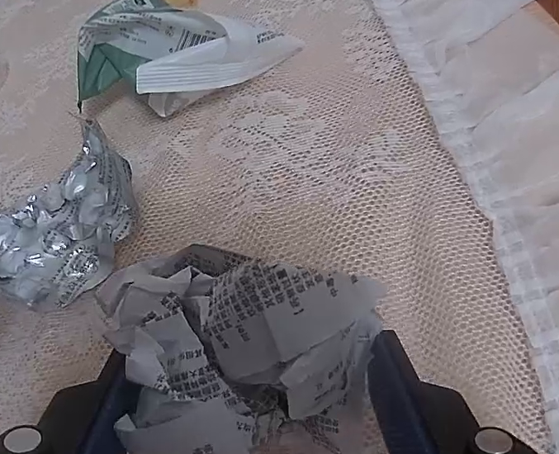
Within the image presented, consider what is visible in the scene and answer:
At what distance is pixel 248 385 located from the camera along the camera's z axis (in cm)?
10.1

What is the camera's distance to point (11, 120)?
261 millimetres

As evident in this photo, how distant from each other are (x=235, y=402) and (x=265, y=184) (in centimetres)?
11.2

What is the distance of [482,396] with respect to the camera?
0.447 feet

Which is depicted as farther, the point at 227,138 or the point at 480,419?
the point at 227,138

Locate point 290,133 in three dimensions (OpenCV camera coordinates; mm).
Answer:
(5, -38, 208)

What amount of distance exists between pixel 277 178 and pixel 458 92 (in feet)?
0.27

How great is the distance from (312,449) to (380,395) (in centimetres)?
5.1

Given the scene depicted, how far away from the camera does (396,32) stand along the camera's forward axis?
0.724 ft

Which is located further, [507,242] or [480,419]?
[507,242]

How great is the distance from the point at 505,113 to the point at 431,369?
0.10 m

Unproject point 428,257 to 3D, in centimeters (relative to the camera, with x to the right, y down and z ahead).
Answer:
(5.0, 1.0, 16.4)

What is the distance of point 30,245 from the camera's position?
7.12 inches

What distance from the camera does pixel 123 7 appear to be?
228 millimetres

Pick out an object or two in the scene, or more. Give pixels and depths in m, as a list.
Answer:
- white ruffled fringe [547,185]: 0.160 m

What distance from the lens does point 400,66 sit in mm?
211

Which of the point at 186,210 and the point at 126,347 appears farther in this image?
the point at 186,210

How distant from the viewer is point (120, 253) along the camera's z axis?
0.19 m
